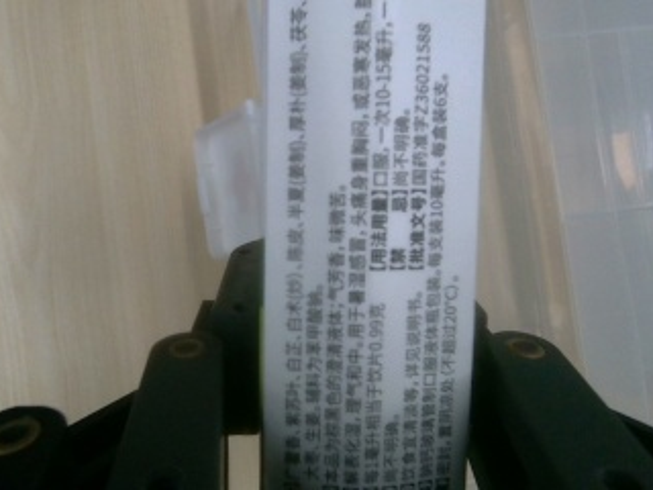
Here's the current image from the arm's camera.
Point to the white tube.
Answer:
I can't spot any white tube.
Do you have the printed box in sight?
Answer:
yes
